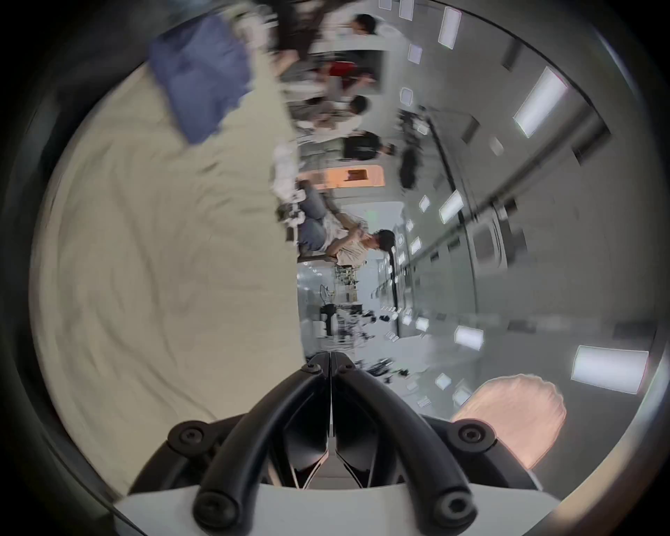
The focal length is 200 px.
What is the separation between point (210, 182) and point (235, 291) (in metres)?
0.300

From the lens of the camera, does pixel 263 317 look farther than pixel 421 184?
No

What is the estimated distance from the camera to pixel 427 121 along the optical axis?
18.096 feet

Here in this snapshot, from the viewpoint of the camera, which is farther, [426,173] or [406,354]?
[426,173]

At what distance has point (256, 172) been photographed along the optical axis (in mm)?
643

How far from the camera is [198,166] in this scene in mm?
342

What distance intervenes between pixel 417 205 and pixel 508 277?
456.4 cm

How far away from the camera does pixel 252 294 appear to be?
0.616 m

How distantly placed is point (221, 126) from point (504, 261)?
369.1cm

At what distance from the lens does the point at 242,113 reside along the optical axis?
0.478m

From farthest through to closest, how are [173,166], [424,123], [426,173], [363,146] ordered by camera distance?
[426,173] > [424,123] > [363,146] > [173,166]

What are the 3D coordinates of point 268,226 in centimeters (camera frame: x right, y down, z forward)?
(-27.5, -17.1, 77.2)

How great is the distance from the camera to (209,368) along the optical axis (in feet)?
1.157

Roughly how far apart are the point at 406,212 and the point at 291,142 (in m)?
7.326

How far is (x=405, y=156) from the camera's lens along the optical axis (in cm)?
659.1

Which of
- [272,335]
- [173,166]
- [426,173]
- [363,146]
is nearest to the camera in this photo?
[173,166]

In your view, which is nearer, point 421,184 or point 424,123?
point 424,123

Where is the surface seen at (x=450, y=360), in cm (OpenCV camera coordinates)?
(395.2, 316.5, 561.3)

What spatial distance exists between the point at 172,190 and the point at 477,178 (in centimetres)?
727.0

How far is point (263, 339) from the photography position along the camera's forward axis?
0.645 m

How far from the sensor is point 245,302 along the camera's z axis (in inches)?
22.03

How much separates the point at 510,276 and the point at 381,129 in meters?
6.987

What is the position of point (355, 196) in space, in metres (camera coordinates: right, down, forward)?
(0.800, -2.795, 7.413)
